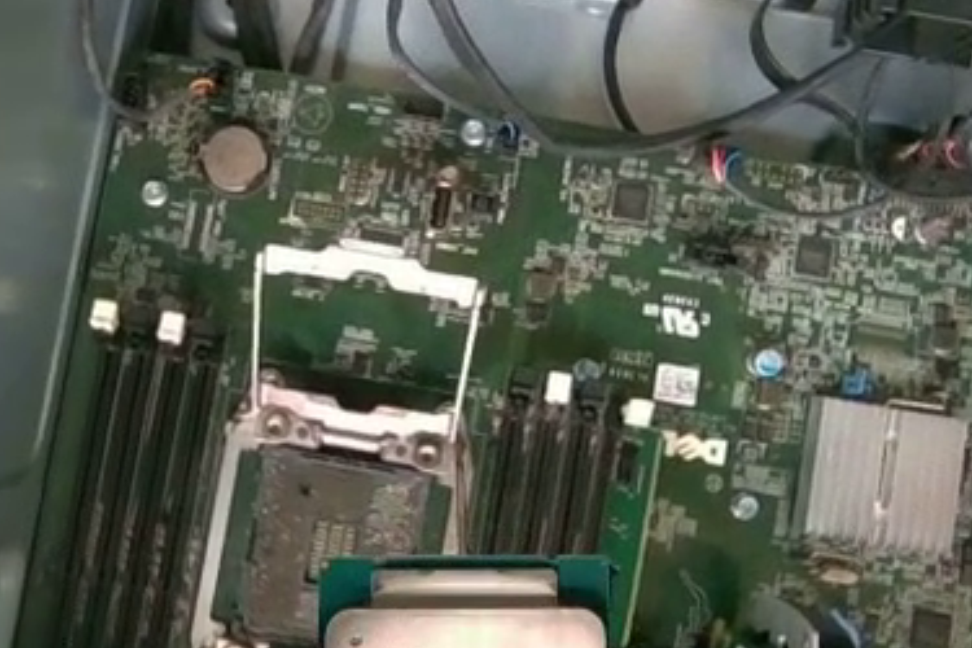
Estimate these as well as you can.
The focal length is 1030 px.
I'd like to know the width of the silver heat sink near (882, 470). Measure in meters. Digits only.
0.047
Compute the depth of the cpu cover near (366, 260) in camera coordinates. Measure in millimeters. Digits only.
318
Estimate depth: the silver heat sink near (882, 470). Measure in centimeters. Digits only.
30.3
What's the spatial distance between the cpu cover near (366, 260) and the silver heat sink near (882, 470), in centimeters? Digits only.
16.6
